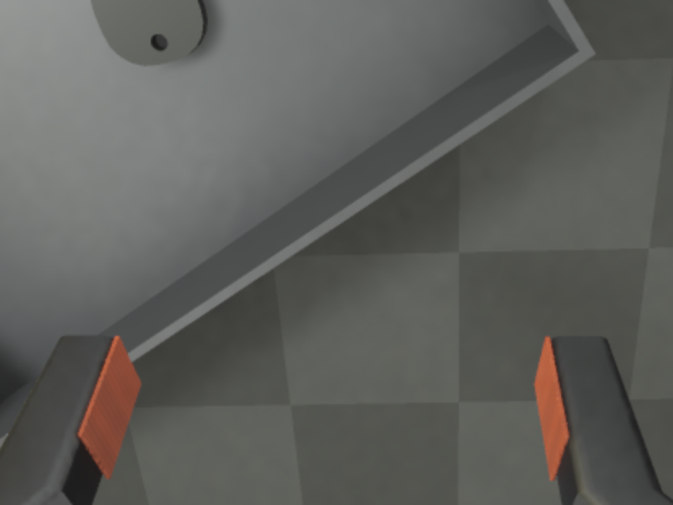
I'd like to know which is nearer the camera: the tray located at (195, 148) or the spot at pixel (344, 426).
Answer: The tray located at (195, 148).
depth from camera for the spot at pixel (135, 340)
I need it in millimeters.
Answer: 173 millimeters.
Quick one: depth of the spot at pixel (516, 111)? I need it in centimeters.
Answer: 16.5 centimeters.
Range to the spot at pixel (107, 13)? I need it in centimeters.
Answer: 15.8 centimeters.
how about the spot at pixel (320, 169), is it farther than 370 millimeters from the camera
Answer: No.
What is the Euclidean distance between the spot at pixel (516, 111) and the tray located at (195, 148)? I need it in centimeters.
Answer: 8.2 centimeters.
